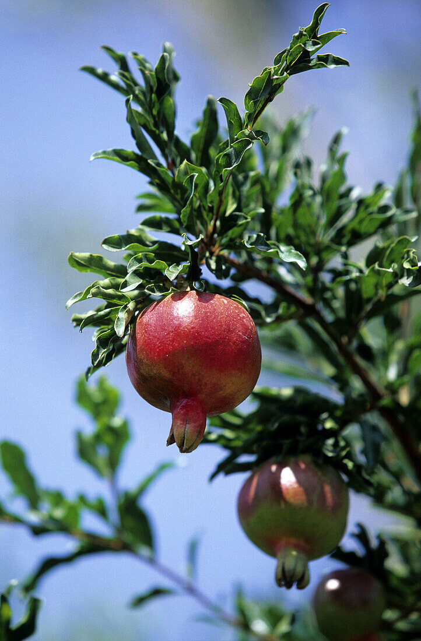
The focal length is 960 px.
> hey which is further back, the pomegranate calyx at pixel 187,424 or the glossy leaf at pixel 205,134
The glossy leaf is further.
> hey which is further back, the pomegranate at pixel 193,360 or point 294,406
Point 294,406 is further.
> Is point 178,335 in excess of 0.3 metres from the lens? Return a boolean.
true
